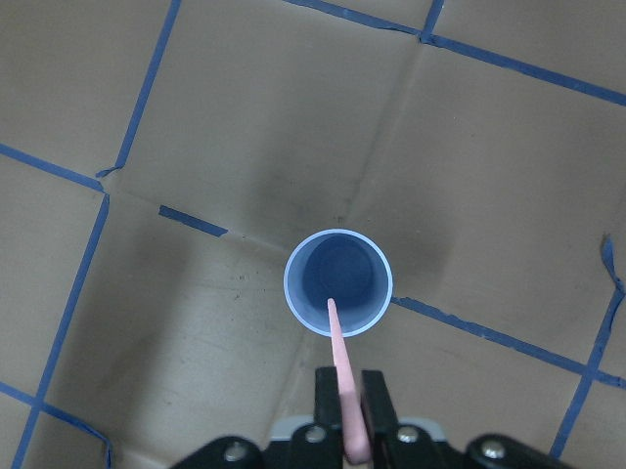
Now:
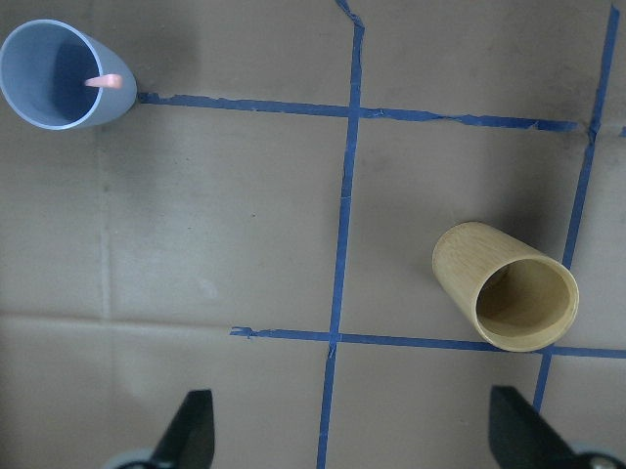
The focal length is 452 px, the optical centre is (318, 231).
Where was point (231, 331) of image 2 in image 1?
out of view
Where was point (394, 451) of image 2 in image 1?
out of view
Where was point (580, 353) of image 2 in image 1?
out of view
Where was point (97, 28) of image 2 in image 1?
[353, 214]
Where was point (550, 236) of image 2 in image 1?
out of view
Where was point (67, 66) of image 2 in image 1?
[321, 248]
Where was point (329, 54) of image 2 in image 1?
[579, 307]
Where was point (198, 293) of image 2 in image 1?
out of view
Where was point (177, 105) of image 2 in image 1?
[405, 307]
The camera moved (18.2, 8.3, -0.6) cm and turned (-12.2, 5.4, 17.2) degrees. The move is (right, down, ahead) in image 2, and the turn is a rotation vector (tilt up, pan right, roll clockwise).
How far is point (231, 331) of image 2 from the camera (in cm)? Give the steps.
Same point in image 1: out of view, so can't triangulate
Estimated depth ≈ 49.5 cm
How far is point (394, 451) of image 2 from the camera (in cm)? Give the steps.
Same point in image 1: out of view, so can't triangulate
Estimated depth ≈ 52.9 cm
